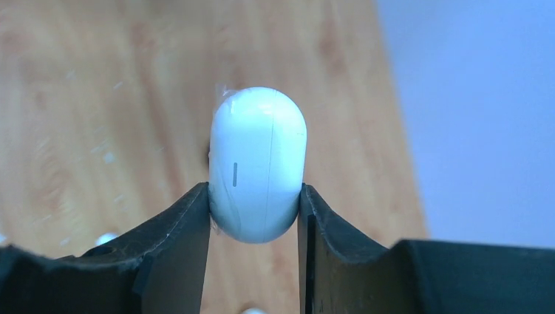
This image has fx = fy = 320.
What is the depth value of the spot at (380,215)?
520 mm.
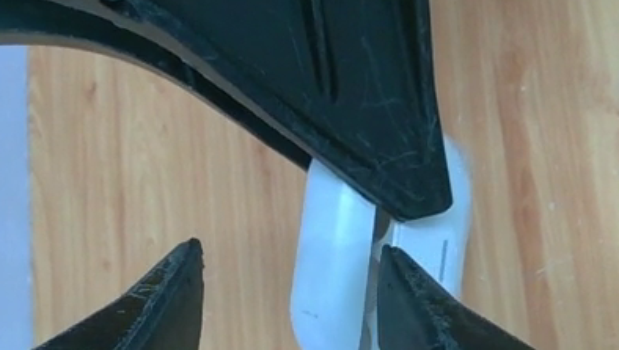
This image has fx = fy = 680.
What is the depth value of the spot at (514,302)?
384 mm.
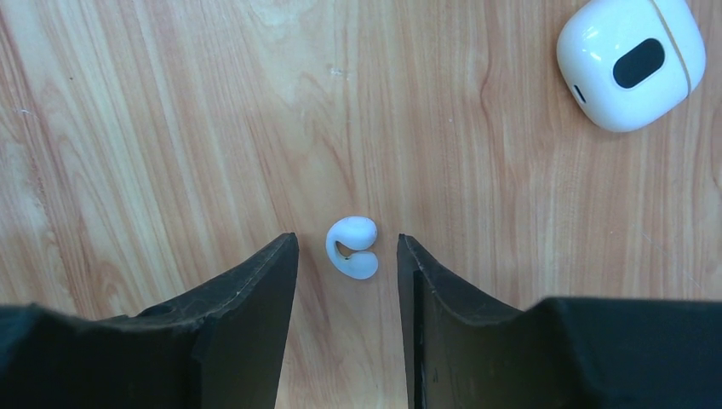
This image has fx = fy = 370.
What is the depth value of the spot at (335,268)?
167 mm.
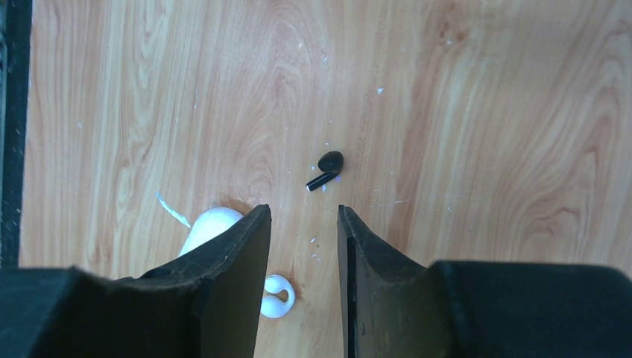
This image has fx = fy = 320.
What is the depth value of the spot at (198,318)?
64 mm.
